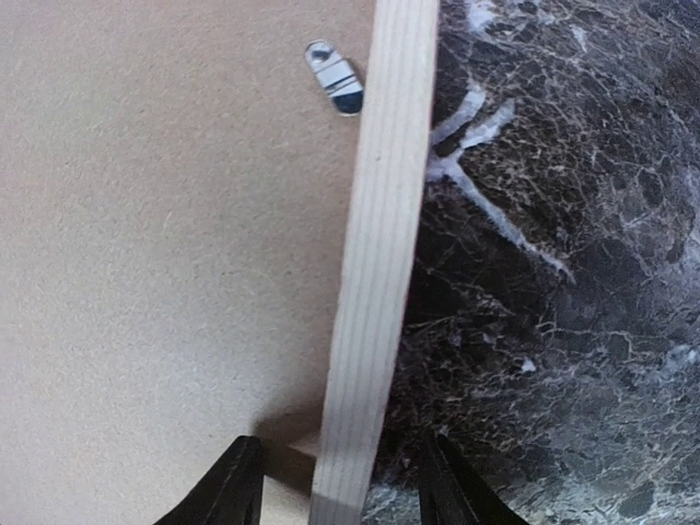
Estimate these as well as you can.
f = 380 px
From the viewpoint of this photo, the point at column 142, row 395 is 9.9 centimeters away.
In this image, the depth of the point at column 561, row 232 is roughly 8.6 centimeters.
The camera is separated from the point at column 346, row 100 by 8.5 centimeters.
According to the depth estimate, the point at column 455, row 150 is 9.0 centimeters from the camera.
